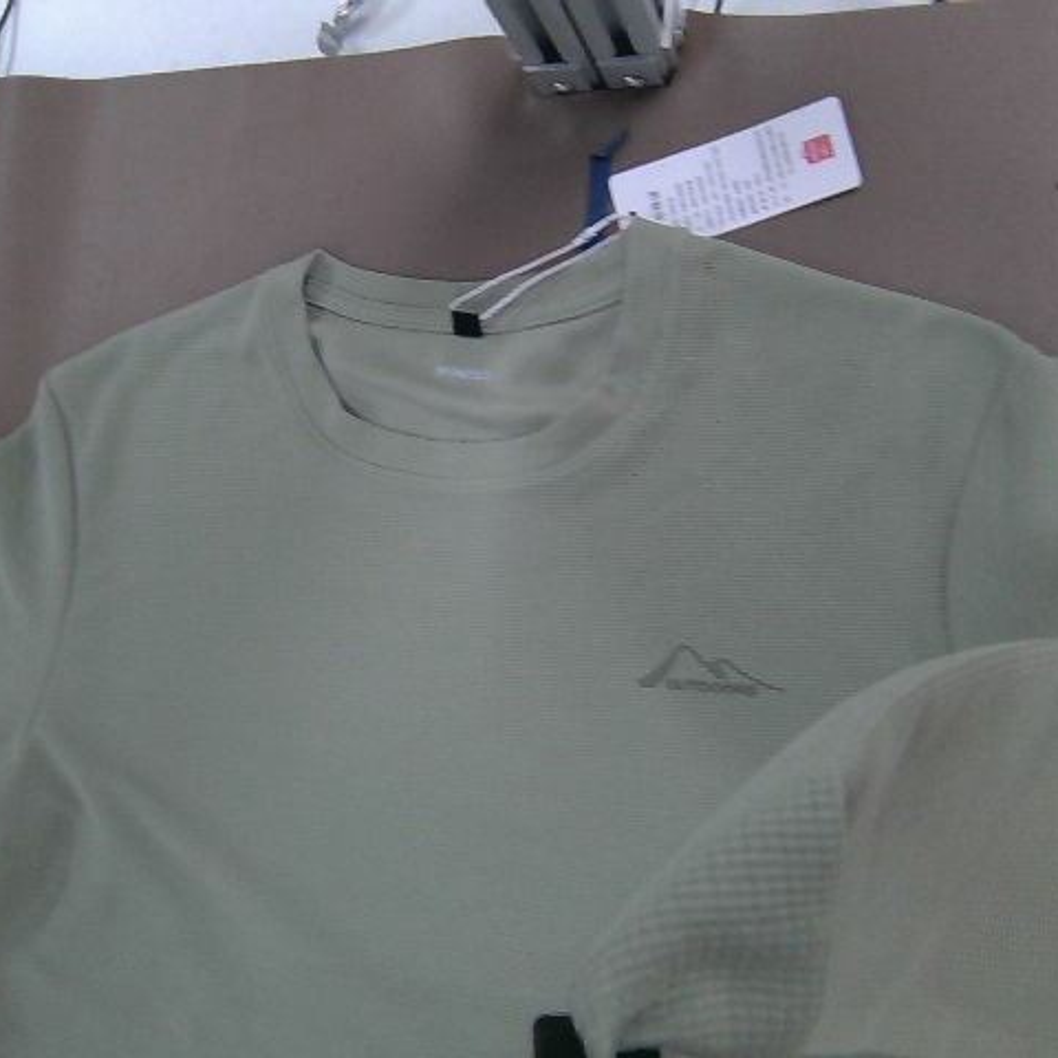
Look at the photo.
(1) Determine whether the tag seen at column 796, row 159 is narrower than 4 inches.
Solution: Yes.
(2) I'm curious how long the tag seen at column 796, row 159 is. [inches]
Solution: About 3.6 inches.
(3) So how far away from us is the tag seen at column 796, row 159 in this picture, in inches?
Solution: About 16.8 inches.
